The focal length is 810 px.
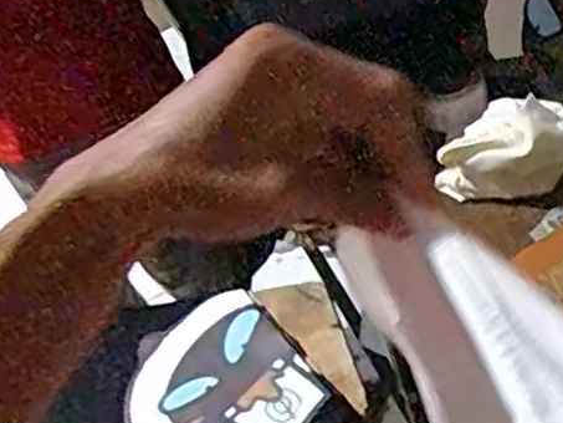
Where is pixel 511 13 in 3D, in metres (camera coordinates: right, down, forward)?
(0.234, -0.205, 0.799)

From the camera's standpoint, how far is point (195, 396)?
93.9 cm

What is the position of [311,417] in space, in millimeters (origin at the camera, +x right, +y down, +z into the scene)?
(38, 215, 891)

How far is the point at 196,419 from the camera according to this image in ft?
3.021

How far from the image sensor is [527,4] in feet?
2.608

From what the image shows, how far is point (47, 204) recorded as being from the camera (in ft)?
1.053

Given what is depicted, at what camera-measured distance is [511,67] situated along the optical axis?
0.845 metres

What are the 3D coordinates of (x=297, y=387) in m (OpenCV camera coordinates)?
(0.024, 0.186, 0.903)

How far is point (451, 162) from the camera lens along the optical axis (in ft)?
2.528

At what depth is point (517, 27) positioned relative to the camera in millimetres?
814

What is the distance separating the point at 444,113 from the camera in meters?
0.844

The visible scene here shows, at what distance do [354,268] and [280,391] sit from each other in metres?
0.561

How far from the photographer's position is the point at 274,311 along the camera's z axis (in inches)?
38.92
